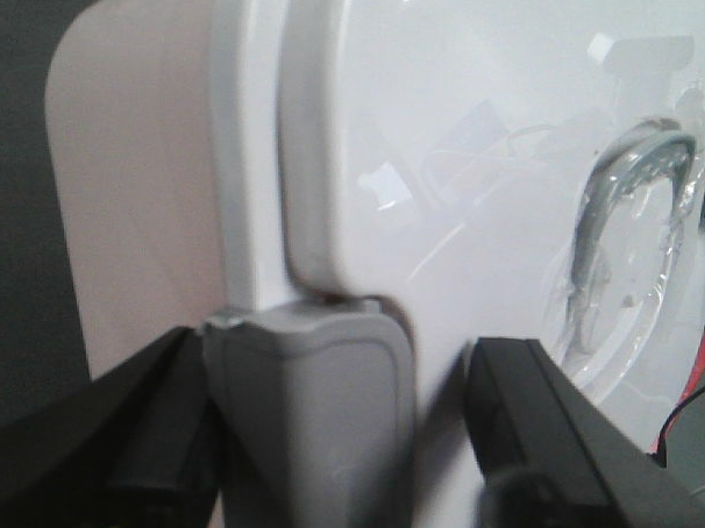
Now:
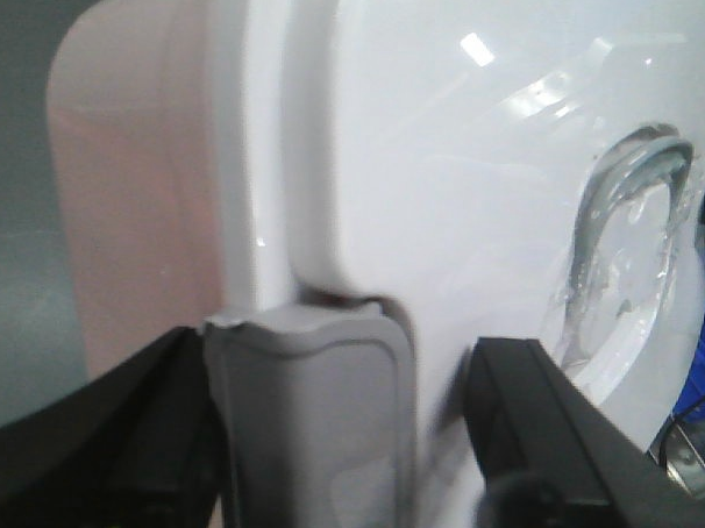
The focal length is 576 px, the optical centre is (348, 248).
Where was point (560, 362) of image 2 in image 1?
[561, 359]
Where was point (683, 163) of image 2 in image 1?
[686, 157]
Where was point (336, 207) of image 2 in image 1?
[333, 208]
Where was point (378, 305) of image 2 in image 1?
[377, 303]
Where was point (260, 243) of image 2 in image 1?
[258, 243]
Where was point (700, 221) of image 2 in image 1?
[704, 215]
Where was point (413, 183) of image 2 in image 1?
[411, 182]
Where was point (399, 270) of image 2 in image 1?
[397, 269]
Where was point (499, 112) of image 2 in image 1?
[498, 109]
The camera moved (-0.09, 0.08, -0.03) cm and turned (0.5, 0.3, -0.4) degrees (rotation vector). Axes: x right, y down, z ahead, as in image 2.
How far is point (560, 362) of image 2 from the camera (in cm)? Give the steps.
Match in image 1: (561, 359)
Lens distortion: small
With the camera's turn undone = (561, 359) rotated by (-0.5, -0.3, 0.4) degrees = (557, 365)
Disparity in x = 557 - 560 = -3 px, too small to triangulate
Estimated depth ≈ 17.8 cm
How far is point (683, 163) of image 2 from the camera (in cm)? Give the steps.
Match in image 1: (686, 157)
Lens distortion: small
With the camera's turn undone = (686, 157) rotated by (-0.5, -0.3, 0.4) degrees = (682, 165)
Disparity in y = 165 - 163 = 2 px, too small to triangulate
Estimated depth ≈ 19.5 cm
